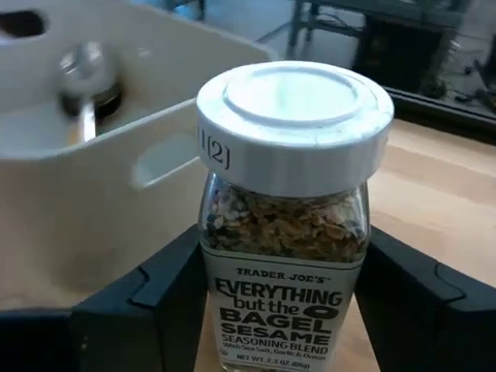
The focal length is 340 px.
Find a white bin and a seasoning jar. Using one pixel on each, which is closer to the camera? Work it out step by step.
White bin: at (100, 195), depth ≈ 11.7 cm
Seasoning jar: at (296, 115), depth ≈ 6.5 cm
Depths: 6.5 < 11.7
Closer to the camera: seasoning jar
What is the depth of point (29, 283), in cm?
15.0
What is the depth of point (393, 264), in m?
0.081
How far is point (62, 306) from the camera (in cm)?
14.3
